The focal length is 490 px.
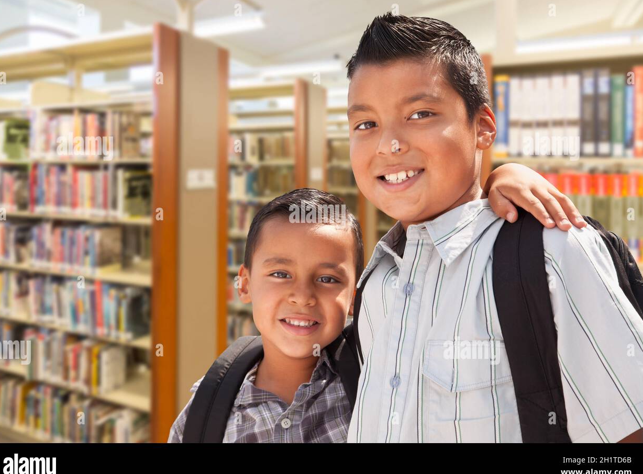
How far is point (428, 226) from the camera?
670mm

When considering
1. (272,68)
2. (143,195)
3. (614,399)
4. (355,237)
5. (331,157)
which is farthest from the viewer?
(272,68)

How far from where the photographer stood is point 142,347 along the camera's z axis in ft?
9.83

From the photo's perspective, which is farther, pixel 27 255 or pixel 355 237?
pixel 27 255

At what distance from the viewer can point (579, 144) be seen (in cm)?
212

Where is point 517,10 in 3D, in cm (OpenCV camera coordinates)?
(291, -336, 737)

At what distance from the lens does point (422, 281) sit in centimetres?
67

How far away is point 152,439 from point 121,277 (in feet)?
2.98

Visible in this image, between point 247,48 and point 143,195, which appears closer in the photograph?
point 143,195

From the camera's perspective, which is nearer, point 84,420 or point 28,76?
point 84,420

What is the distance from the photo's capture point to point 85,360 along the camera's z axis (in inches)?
115

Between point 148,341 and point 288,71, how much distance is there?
188 inches

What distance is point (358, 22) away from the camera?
781 cm

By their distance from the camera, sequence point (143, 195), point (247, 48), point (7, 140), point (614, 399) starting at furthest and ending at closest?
1. point (247, 48)
2. point (7, 140)
3. point (143, 195)
4. point (614, 399)

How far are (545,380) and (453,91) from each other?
0.37 meters

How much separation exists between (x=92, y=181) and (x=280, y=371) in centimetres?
244

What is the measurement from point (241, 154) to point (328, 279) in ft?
12.4

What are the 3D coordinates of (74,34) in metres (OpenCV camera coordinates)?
(-3.22, -2.64, 6.41)

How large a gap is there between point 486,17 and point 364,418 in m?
8.28

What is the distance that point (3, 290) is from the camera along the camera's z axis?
3.44 meters

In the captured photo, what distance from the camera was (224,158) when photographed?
2.86 metres

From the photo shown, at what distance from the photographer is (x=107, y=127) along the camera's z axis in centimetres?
291

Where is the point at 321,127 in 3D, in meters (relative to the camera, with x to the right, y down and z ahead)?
(0.00, -0.93, 4.22)
